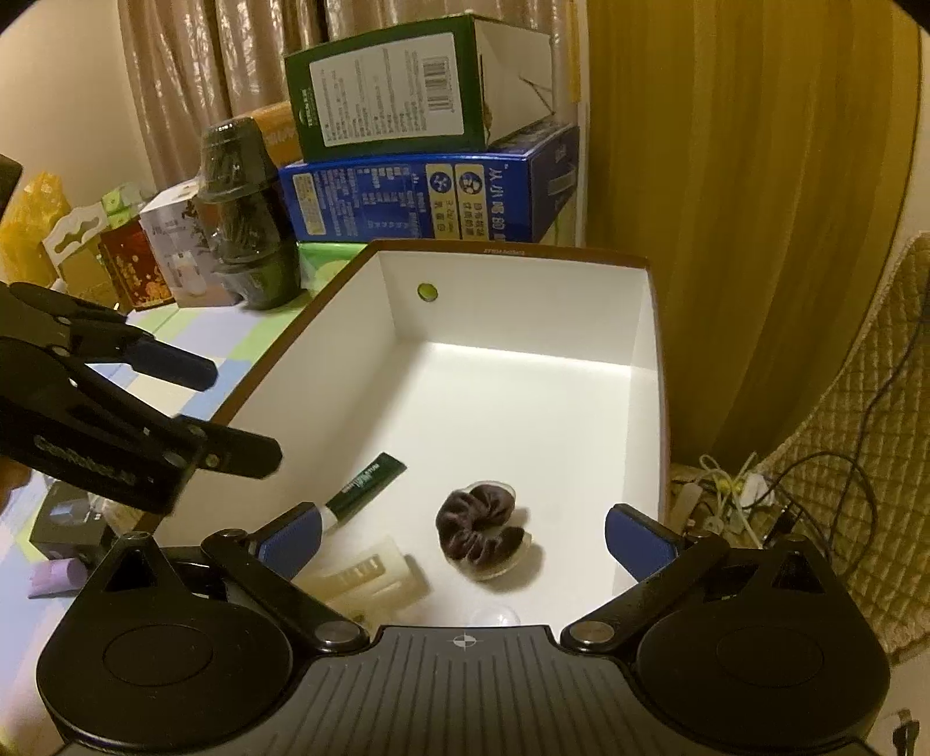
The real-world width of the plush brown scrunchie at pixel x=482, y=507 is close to 5 cm.
